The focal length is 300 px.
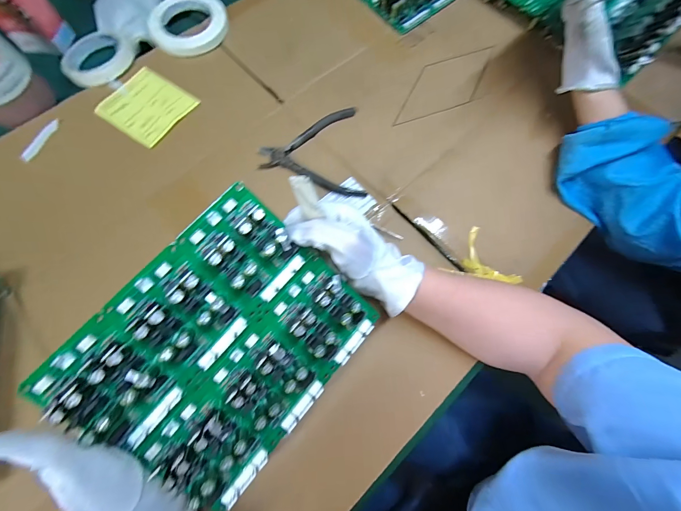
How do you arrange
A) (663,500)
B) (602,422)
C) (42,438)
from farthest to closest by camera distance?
(602,422)
(42,438)
(663,500)

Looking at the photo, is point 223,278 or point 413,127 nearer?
point 223,278

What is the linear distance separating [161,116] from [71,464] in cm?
40.7

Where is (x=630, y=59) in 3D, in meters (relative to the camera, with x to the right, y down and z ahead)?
(0.334, -0.225, 0.341)

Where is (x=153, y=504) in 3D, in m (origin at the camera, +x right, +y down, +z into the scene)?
(-0.134, 0.178, 0.212)

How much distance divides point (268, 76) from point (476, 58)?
0.32m

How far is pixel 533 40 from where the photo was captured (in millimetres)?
471

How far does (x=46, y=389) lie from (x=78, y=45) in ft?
1.66

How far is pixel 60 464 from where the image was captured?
0.19 m

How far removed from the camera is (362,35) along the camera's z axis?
45.1 centimetres

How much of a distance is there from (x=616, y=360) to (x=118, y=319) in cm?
39.6

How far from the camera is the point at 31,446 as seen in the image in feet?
0.60

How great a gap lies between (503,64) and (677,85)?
0.896ft

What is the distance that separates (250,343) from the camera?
24.9cm

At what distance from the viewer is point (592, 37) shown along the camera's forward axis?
0.32 meters

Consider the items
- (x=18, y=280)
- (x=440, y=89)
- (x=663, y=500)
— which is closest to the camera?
(x=663, y=500)

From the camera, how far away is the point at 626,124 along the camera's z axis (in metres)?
0.33

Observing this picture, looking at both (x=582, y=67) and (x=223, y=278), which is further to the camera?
(x=582, y=67)

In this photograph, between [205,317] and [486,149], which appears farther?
[486,149]

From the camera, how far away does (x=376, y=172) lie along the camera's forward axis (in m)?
0.40

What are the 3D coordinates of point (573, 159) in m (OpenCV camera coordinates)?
(0.283, -0.116, 0.360)

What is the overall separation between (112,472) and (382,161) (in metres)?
0.40

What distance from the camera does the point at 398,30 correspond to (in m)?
0.47
